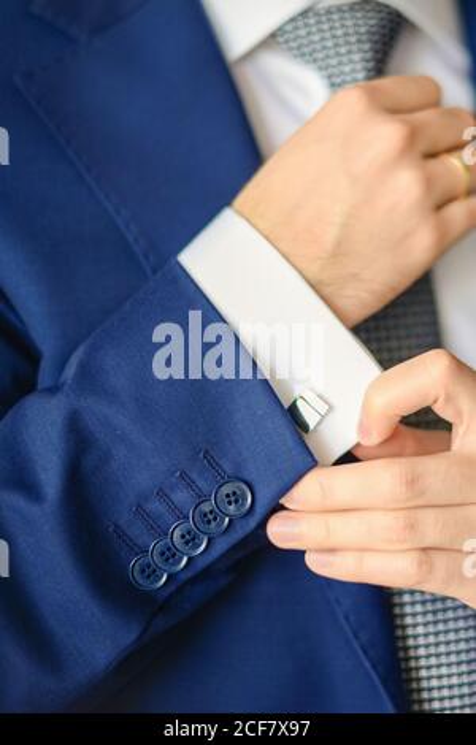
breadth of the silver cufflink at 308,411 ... 1.5 cm
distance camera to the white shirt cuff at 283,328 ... 64.4 cm
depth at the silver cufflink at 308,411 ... 64.2 cm
